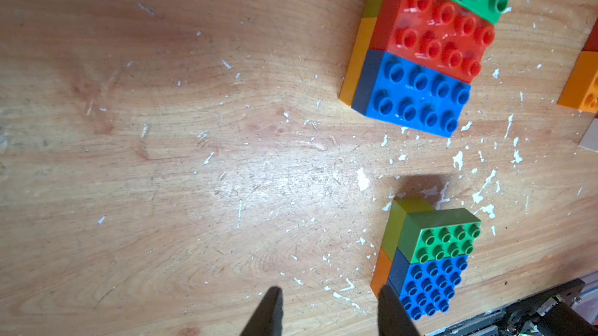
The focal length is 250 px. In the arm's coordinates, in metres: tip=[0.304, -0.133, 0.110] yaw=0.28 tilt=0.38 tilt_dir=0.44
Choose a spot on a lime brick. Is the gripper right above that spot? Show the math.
Lime brick: at (405, 207)
Where the gripper would land: (279, 180)
Error right in the picture: about 0.100 m
Error up in the picture: about -0.037 m
Picture right, in the arm's axes = (cos(yaw), sin(yaw)) = (cos(0.28), sin(0.28)) = (0.961, 0.276)
Picture up, in the arm's axes = (-sin(yaw), cos(yaw)) = (-0.276, 0.961)
Move = error right * picture right + error up * picture up = 0.100 * (0.961, 0.276) + (-0.037) * (-0.276, 0.961) = (0.106, -0.008) m
New position = tip + move = (0.304, -0.133) + (0.106, -0.008) = (0.410, -0.141) m
Distance to move = sqrt(0.106^2 + (-0.008)^2) = 0.106 m
Lined up (within 0.02 m)? 0.106 >= 0.02, so no
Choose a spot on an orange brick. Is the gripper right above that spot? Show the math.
Orange brick: at (589, 83)
Where the gripper would land: (279, 180)
Error right in the picture: about 0.280 m
Error up in the picture: about 0.050 m
Picture right, in the arm's axes = (cos(yaw), sin(yaw)) = (cos(0.28), sin(0.28)) = (0.961, 0.276)
Picture up, in the arm's axes = (-sin(yaw), cos(yaw)) = (-0.276, 0.961)
Move = error right * picture right + error up * picture up = 0.280 * (0.961, 0.276) + 0.050 * (-0.276, 0.961) = (0.255, 0.125) m
New position = tip + move = (0.304, -0.133) + (0.255, 0.125) = (0.559, -0.008) m
Distance to move = sqrt(0.255^2 + 0.125^2) = 0.284 m
Lined up (within 0.02 m)? 0.284 >= 0.02, so no
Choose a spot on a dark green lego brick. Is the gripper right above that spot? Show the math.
Dark green lego brick: at (440, 234)
Where the gripper would land: (279, 180)
Error right in the picture: about 0.113 m
Error up in the picture: about -0.046 m
Picture right, in the arm's axes = (cos(yaw), sin(yaw)) = (cos(0.28), sin(0.28)) = (0.961, 0.276)
Picture up, in the arm's axes = (-sin(yaw), cos(yaw)) = (-0.276, 0.961)
Move = error right * picture right + error up * picture up = 0.113 * (0.961, 0.276) + (-0.046) * (-0.276, 0.961) = (0.121, -0.013) m
New position = tip + move = (0.304, -0.133) + (0.121, -0.013) = (0.425, -0.146) m
Distance to move = sqrt(0.121^2 + (-0.013)^2) = 0.122 m
Lined up (within 0.02 m)? 0.122 >= 0.02, so no
